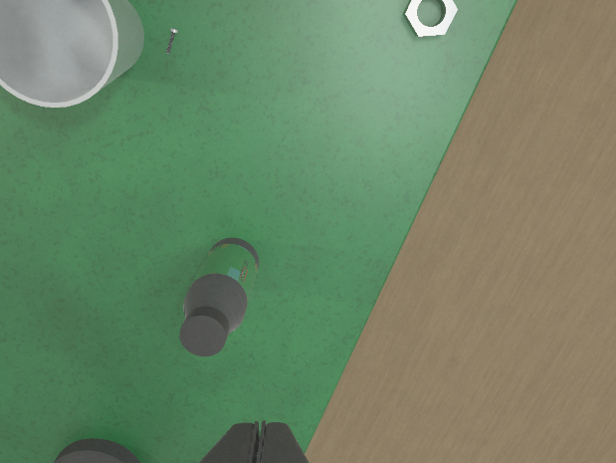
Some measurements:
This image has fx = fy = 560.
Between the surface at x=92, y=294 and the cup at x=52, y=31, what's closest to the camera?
The cup at x=52, y=31
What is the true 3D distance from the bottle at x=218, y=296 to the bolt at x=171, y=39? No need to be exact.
About 0.2 m
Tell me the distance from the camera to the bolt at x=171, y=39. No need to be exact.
About 0.4 m
